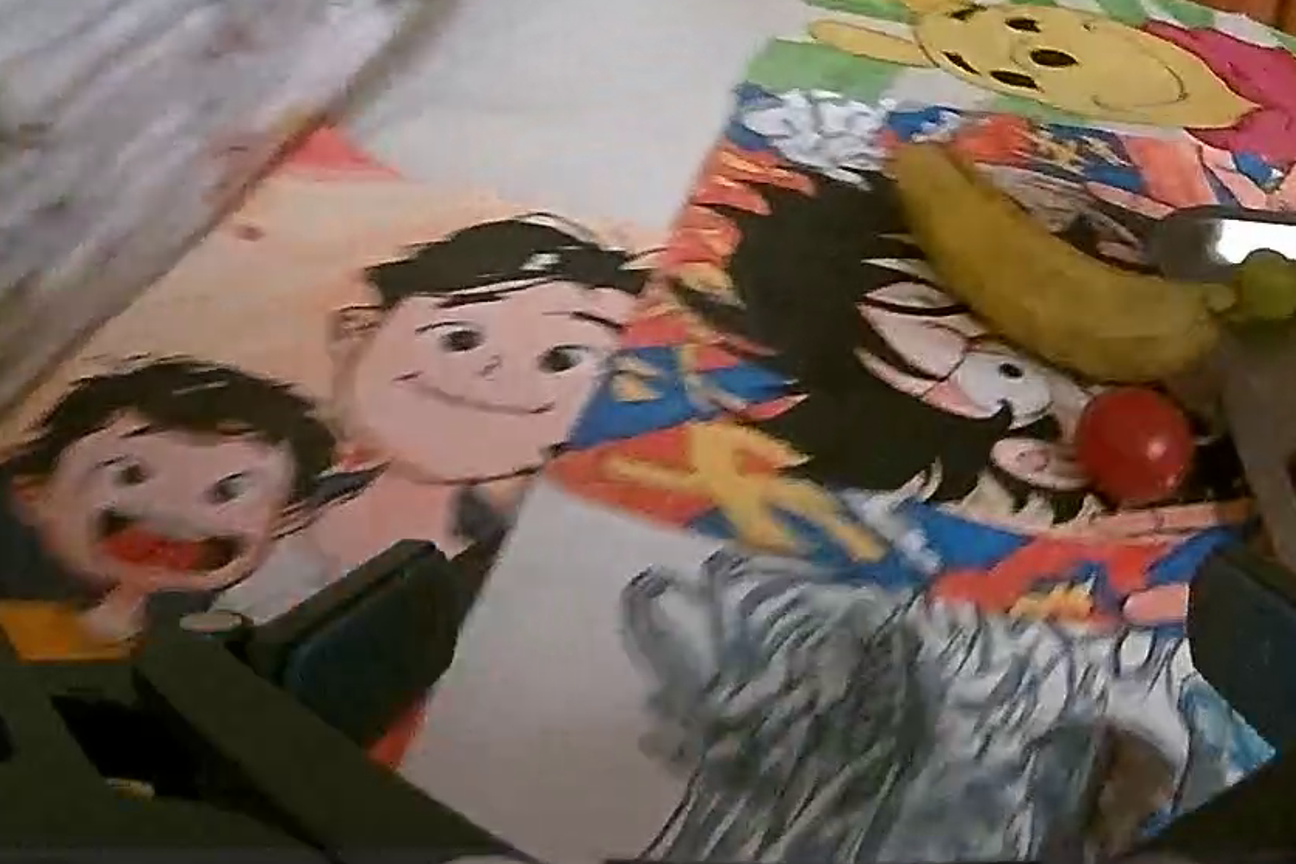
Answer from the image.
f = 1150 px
Q: If the right half of the photo were blacked out, could you still see the soft banana @ (1083,315)?
A: no
Q: If the small fruit @ (1134,442) is the target, which direction of camera turn would correct the aim, right or left?
A: right
